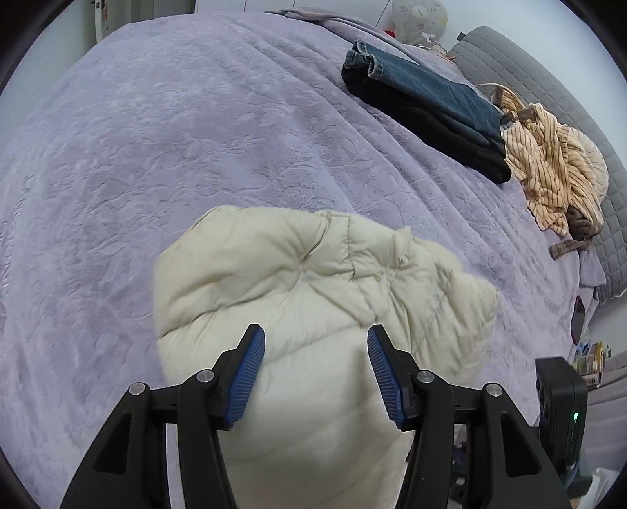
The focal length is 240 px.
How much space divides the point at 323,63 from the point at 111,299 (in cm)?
59.7

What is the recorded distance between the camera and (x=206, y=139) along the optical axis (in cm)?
24.3

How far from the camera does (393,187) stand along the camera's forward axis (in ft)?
0.915

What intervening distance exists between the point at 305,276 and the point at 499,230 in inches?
15.51

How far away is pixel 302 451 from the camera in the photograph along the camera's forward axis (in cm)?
10.3

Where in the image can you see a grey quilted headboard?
(541, 82)

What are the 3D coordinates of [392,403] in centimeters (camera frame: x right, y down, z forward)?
(2.8, 4.9, 7.4)

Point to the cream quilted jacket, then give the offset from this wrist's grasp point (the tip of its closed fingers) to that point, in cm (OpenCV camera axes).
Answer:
(314,282), offset (-0.1, -2.5, 2.4)

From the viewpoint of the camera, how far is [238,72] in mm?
323

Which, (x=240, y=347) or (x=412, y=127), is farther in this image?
(x=412, y=127)

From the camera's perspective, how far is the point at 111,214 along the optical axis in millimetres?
177

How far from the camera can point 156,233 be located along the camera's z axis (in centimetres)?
19.1

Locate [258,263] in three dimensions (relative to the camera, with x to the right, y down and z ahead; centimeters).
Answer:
(-3.5, -0.3, 14.5)

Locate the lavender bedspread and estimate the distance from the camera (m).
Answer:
[165,129], 0.232 m

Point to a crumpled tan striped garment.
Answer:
[557, 168]

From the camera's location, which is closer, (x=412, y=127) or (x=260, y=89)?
(x=260, y=89)

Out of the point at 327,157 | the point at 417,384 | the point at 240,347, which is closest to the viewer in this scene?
the point at 417,384

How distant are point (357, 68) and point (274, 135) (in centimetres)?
26.6

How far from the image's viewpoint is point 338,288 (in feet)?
0.496

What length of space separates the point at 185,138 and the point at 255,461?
0.325 m

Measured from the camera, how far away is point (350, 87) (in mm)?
385
